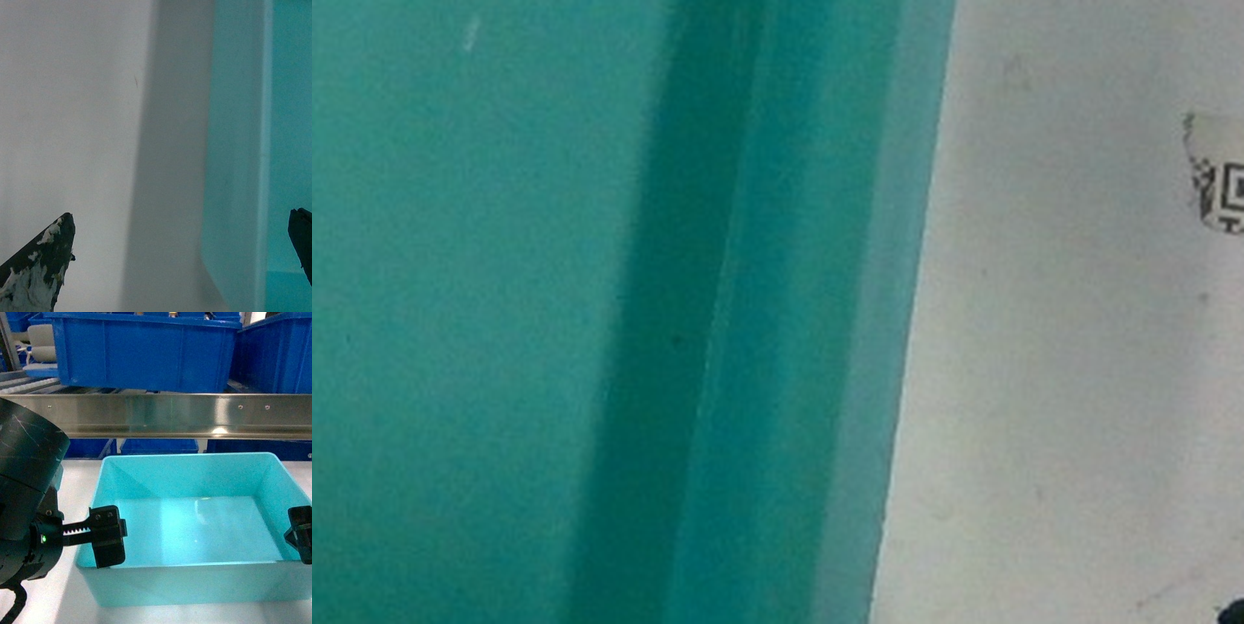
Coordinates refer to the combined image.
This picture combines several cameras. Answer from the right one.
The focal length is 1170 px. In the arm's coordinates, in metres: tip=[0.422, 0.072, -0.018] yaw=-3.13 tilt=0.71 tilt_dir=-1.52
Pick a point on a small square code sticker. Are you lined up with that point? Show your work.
Small square code sticker: at (1235, 185)
Spot straight below the gripper: (703, 592)
Offset right in the picture ≈ 0.087 m
Offset up in the picture ≈ 0.066 m
Picture right, in the arm's axes = (cos(yaw), sin(yaw)) = (cos(-3.13), sin(-3.13)) = (-1.000, -0.012)
Picture up, in the arm's axes = (-sin(yaw), cos(yaw)) = (0.012, -1.000)
Move = offset right · picture right + offset up · picture up = 0.087 · (-1.000, -0.012) + 0.066 · (0.012, -1.000) = (-0.086, -0.067) m
Target = tip + move = (0.422, 0.072) + (-0.086, -0.067) = (0.336, 0.005) m
Distance to move = √((-0.086)² + (-0.067)²) = 0.109 m
Lined up (within 0.02 m)? 0.109 ≥ 0.02, so no
